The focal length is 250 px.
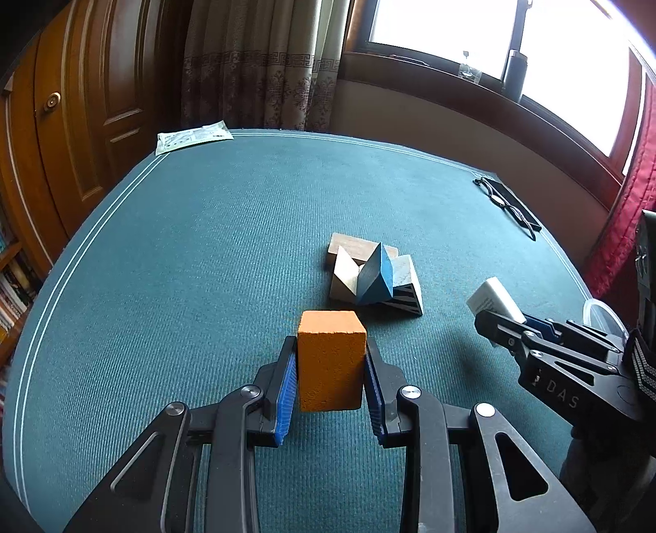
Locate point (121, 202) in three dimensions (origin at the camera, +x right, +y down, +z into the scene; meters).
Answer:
(-0.259, -0.094, 0.226)

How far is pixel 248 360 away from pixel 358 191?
0.24 meters

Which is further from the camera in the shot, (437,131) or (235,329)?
(437,131)

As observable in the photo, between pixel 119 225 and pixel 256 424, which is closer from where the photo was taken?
pixel 256 424

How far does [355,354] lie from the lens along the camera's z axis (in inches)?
4.13

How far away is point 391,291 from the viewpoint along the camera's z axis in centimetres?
16.2

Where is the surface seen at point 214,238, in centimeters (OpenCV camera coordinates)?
(-10.3, -3.6, 21.0)

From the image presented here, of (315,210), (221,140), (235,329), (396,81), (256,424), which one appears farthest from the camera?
(396,81)

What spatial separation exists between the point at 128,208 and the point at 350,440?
1.053ft

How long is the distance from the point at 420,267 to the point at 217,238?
188mm

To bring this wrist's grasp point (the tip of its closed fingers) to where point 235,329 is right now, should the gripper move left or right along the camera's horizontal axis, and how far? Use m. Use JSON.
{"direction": "left", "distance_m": 0.061}

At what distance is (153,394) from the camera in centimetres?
11.3

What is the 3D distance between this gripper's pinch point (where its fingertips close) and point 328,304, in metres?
0.05

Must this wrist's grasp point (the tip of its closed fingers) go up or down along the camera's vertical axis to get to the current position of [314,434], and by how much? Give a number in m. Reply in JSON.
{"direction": "down", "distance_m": 0.052}

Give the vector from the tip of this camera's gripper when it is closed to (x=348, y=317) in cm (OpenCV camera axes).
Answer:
(1.0, -1.5, -0.6)

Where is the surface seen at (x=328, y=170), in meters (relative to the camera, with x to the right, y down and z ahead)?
(0.001, -0.150, 0.332)

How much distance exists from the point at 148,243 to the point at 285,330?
0.16m

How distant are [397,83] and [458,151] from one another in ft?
0.96

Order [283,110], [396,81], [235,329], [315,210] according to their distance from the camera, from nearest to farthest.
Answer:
1. [235,329]
2. [315,210]
3. [396,81]
4. [283,110]

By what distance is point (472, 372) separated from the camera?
0.518 ft

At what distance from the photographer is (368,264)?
0.17 meters

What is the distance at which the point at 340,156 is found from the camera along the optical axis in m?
0.38

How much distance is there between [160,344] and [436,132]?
0.84 metres

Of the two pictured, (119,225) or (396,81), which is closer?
(119,225)

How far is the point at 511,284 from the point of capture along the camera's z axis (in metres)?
0.23

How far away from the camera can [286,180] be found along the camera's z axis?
0.29 m

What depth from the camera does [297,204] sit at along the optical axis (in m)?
0.26
